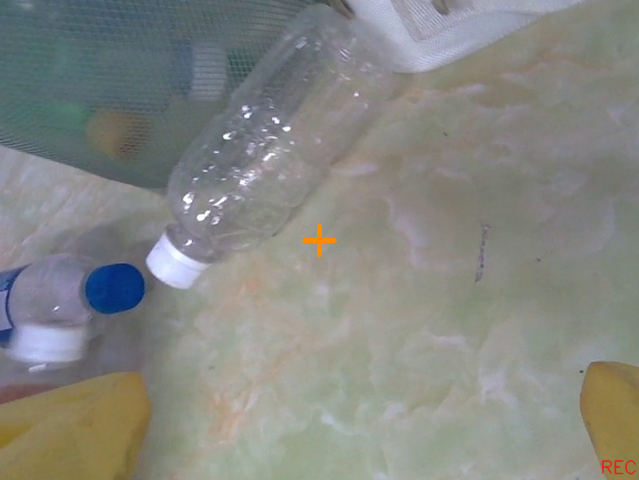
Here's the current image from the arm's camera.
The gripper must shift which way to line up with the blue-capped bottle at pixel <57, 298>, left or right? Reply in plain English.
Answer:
Easy: left.
